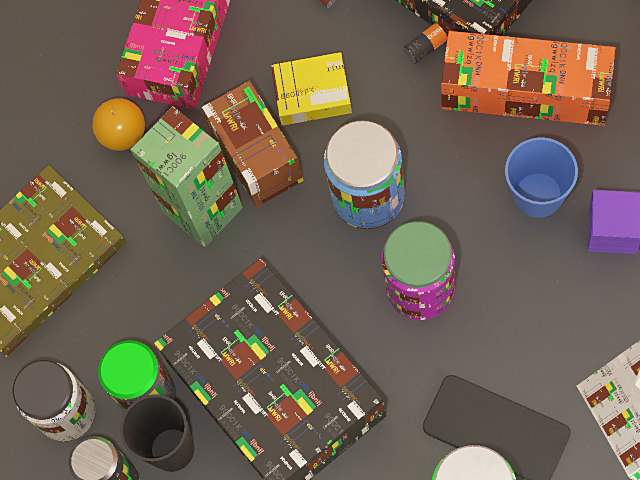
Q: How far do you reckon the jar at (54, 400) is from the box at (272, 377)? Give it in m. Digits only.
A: 0.24
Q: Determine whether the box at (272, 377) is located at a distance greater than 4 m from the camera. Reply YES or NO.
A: NO
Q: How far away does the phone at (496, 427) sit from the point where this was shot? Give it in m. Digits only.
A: 1.72
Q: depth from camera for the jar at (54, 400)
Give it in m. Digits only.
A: 1.67
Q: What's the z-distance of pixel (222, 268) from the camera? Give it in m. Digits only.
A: 1.83
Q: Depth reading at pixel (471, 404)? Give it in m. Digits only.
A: 1.74
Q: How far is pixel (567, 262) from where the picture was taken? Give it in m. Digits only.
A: 1.79
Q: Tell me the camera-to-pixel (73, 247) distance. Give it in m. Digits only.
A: 1.82
